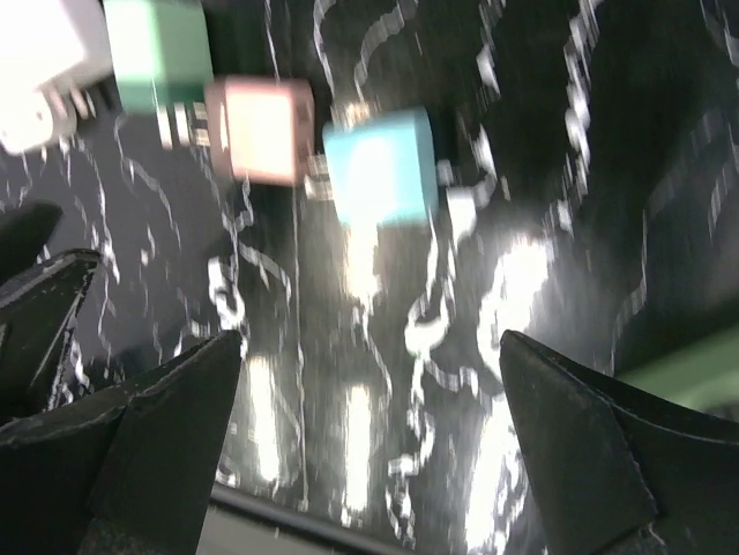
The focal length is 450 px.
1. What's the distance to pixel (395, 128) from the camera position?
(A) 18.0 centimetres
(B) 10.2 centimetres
A
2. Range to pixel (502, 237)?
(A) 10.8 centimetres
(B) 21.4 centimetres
B
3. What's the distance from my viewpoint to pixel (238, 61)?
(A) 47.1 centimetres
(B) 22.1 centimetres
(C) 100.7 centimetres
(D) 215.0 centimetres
B
